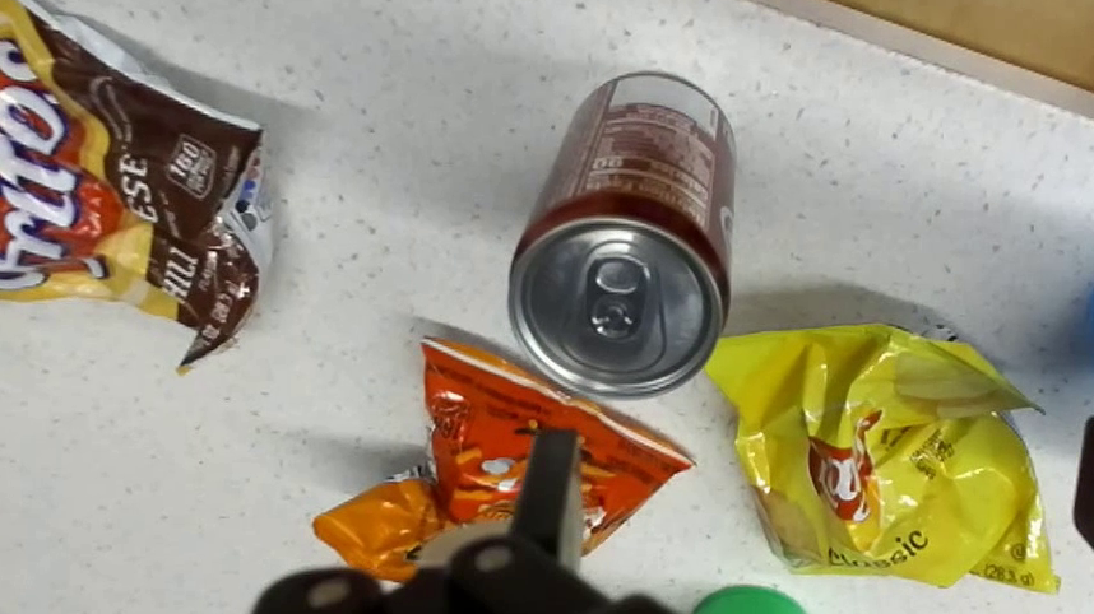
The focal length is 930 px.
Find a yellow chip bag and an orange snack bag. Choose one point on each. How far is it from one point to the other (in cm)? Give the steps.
Yellow chip bag: at (882, 452), depth ≈ 35.0 cm
Orange snack bag: at (491, 405), depth ≈ 35.1 cm
Gap in the image plane ≈ 14.8 cm
Depth gap = 35.1 − 35.0 = 0.1 cm
Straight-line distance = √(gap in the image plane² + depth gap²) = √(14.8² + 0.1²) = 14.8 cm
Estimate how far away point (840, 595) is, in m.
0.437
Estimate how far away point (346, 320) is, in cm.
37.0
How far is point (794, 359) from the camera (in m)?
0.323
